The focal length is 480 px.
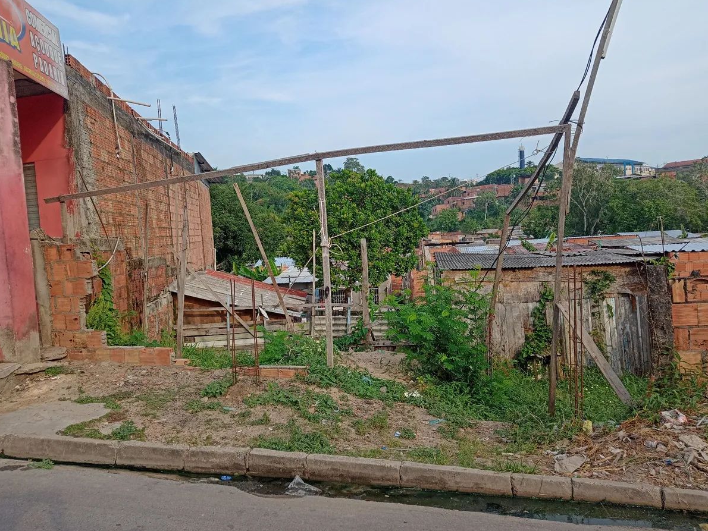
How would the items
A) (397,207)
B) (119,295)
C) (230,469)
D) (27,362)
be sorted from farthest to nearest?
1. (397,207)
2. (119,295)
3. (27,362)
4. (230,469)

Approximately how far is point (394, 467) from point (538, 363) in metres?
6.03

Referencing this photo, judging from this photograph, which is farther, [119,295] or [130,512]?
[119,295]

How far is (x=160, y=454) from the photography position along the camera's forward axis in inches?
187

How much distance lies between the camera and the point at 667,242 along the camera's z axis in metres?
10.8

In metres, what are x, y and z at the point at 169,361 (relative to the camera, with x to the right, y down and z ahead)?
(-2.83, 1.48, 7.28)

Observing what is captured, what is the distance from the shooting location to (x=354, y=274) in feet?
72.3

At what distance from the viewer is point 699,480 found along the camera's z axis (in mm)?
4106

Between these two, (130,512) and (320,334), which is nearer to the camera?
(130,512)

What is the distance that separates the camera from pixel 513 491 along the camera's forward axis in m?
4.21

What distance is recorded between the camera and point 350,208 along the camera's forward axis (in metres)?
21.7

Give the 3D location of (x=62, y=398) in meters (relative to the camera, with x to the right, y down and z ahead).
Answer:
(-3.74, 1.71, 6.06)

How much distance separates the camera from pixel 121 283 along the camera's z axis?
27.9 ft

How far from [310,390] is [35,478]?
2.89 m

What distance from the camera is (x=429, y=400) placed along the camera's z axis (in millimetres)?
6092

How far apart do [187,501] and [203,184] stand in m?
17.5

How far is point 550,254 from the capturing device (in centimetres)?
1038

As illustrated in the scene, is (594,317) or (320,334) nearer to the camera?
(594,317)

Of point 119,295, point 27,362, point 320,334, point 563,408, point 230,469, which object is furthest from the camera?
point 320,334

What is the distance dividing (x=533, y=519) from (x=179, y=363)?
17.8 ft

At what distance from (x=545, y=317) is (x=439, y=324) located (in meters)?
3.76

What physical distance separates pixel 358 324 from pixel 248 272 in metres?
9.60

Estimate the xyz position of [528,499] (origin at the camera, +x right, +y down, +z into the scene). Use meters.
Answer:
(1.53, 2.05, 4.18)
